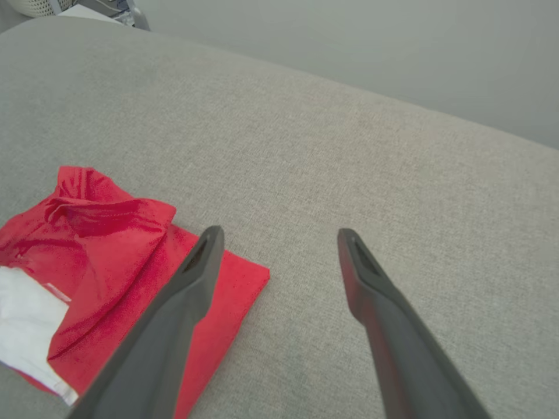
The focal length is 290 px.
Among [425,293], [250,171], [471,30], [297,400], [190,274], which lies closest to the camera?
[190,274]

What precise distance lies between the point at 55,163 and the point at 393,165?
1.208 feet

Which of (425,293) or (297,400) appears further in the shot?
(425,293)

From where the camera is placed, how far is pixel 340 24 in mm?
522

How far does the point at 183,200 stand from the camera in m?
0.278

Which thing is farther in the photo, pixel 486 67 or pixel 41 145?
pixel 486 67

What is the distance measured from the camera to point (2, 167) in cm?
30.2

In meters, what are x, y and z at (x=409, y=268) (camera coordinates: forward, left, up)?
(0.249, -0.111, -0.051)

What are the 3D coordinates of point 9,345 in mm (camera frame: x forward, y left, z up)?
(205, 210, -106)

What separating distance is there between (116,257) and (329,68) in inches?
22.25

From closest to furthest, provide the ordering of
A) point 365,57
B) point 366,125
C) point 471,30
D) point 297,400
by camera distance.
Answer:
1. point 297,400
2. point 366,125
3. point 471,30
4. point 365,57

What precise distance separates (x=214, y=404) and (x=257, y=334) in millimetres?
57

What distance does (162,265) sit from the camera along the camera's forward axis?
0.227 m

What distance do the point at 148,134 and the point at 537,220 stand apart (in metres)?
0.414

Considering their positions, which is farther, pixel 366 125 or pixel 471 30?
pixel 471 30

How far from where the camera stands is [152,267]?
224mm

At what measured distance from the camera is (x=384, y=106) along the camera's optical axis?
1.197ft

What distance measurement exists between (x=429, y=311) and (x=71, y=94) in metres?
0.473

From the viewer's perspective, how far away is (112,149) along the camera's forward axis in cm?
30.8

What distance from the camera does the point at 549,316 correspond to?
23.4 centimetres

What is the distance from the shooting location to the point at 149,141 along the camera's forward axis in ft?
1.027

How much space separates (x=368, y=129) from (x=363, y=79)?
12.44 inches

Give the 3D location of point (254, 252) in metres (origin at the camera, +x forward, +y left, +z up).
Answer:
(0.253, 0.023, -0.039)
